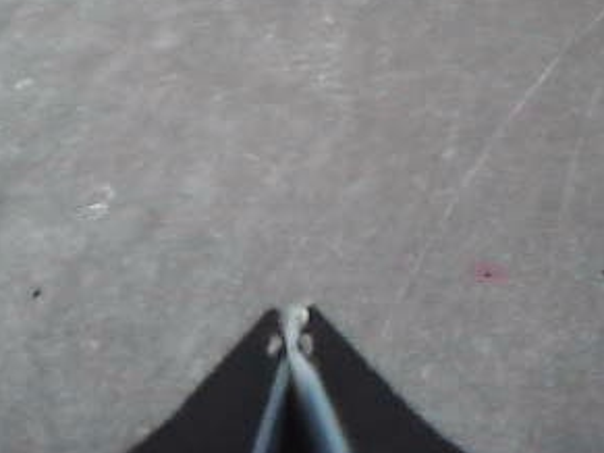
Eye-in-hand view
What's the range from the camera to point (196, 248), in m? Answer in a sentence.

The distance between the lens and point (196, 248) is 0.340 meters.

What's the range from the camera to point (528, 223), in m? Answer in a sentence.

The distance between the lens and point (528, 223) is 0.316 meters.

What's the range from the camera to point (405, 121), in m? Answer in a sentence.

The distance between the lens and point (405, 121) is 0.377 meters.

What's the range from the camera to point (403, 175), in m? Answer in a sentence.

The distance between the lens and point (403, 175) is 0.349 meters.

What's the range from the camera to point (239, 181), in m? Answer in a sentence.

The distance between the lens and point (239, 181) is 0.366 meters.

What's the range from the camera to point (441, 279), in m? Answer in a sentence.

The distance between the lens and point (441, 279) is 0.304 meters.

